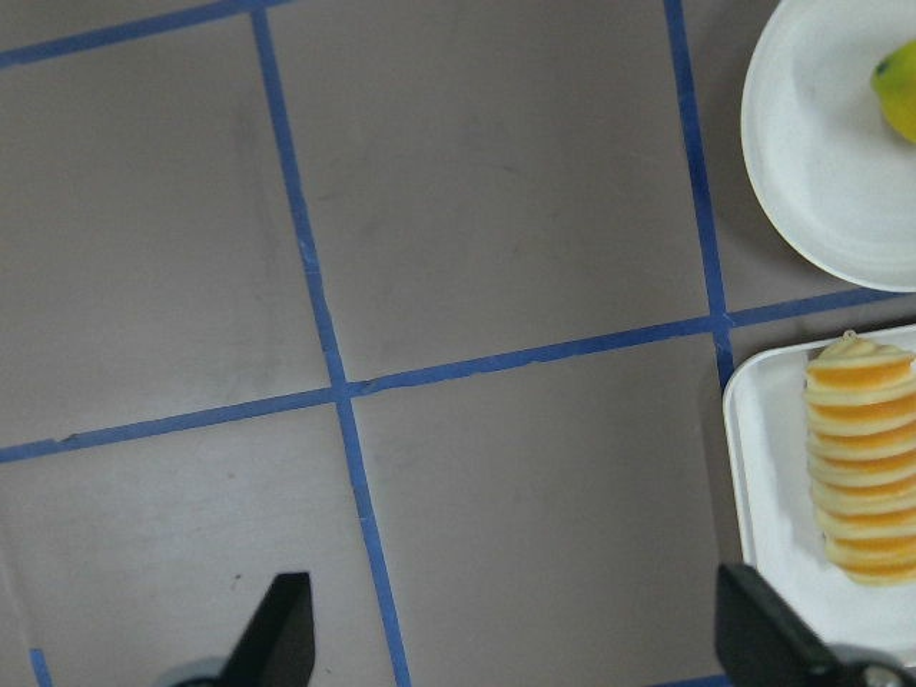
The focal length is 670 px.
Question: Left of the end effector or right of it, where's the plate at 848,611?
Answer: right

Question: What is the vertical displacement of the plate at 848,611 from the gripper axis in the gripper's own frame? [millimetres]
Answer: down: 144

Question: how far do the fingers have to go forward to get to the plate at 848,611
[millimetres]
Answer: 253

